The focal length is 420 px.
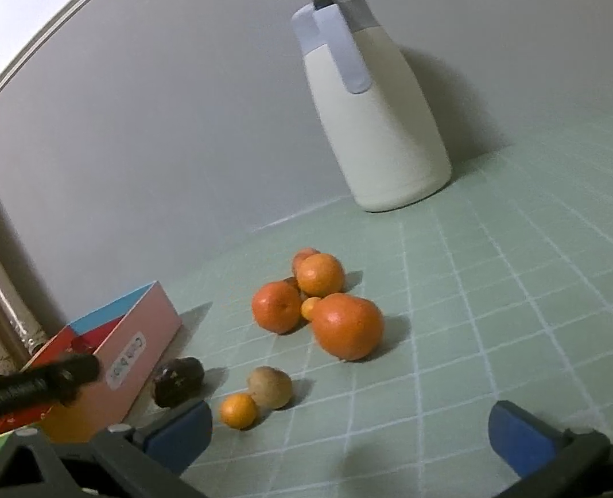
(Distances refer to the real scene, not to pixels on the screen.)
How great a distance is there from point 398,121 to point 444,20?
0.204 m

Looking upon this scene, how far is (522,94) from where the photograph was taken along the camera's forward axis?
51.9 centimetres

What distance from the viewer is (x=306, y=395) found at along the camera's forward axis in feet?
0.787

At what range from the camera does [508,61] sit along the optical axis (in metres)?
0.507

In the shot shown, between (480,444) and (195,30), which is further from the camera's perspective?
(195,30)

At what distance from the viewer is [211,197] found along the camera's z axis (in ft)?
2.203

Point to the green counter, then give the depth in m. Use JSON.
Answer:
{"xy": [592, 281], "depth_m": 0.205}

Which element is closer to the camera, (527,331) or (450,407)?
(450,407)

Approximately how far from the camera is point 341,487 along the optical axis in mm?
160

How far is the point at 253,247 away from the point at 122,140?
30.6 cm

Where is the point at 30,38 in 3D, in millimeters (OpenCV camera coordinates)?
(-543, -425, 631)

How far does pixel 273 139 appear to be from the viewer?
0.619 metres

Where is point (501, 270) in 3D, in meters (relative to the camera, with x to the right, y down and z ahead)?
(0.131, 0.012, 0.267)

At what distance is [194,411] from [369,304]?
0.144 m

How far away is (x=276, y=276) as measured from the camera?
462 mm

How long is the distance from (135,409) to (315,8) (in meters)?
0.441

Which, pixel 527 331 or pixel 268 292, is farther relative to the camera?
pixel 268 292

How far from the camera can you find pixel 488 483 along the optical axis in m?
0.127
